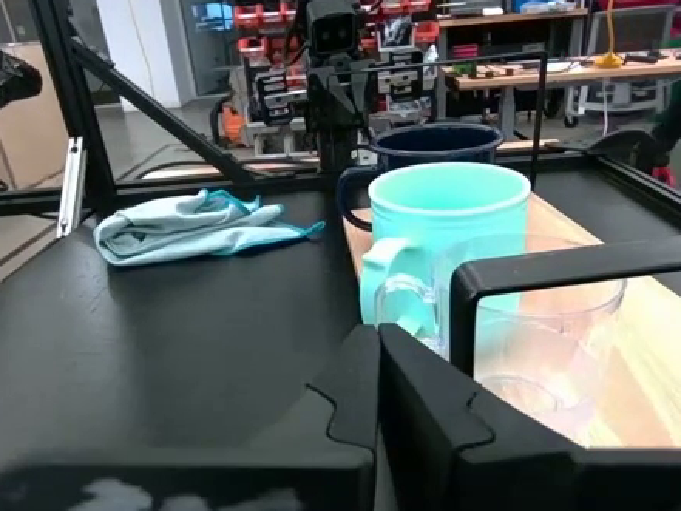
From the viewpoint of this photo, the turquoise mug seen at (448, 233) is 24.6 cm away.
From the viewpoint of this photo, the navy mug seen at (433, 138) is 42.1 cm away.
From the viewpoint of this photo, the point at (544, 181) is 68.8 cm away.
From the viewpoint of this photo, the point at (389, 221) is 25.1 cm away.
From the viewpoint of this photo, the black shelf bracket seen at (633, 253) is 9.1 cm away.
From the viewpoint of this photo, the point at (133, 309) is 45.6 cm away.
